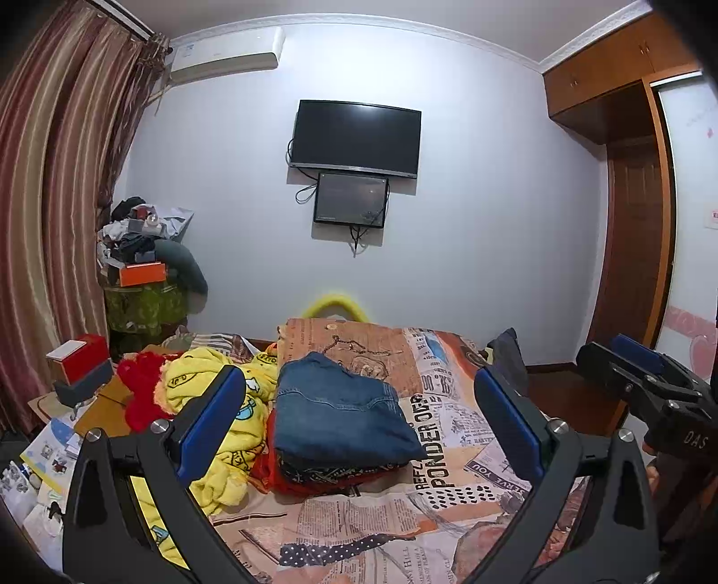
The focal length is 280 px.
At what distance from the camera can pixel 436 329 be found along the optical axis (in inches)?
68.90

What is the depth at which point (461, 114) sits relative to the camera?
1.448 m

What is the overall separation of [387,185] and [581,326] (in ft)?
6.697

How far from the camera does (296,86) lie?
1366 mm

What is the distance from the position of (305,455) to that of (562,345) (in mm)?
2372

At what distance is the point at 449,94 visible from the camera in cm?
141.2

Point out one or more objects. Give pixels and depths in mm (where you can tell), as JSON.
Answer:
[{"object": "TV", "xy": [357, 137], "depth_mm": 1405}, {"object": "cluttered stand", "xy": [144, 288], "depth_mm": 1131}, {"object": "curtain", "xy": [50, 202]}, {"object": "wardrobe", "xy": [628, 202]}, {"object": "newspaper-print sheet", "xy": [453, 431], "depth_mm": 513}, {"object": "crumpled yellow cartoon-print garment", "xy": [253, 431], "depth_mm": 468}]

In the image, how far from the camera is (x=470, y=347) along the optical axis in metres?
1.023

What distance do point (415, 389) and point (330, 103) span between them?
1.538 meters

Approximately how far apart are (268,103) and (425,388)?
5.804ft

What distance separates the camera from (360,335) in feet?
3.034

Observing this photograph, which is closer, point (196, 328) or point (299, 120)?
point (299, 120)

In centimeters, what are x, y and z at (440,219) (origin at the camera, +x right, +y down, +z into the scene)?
(49.1, -43.0, 159.4)

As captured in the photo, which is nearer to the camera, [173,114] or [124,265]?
[124,265]

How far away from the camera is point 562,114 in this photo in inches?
51.30

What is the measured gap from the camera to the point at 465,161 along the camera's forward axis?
4.989 feet

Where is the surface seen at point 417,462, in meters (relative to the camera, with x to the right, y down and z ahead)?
(0.107, 0.322, 0.436)

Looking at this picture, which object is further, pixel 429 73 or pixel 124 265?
pixel 429 73
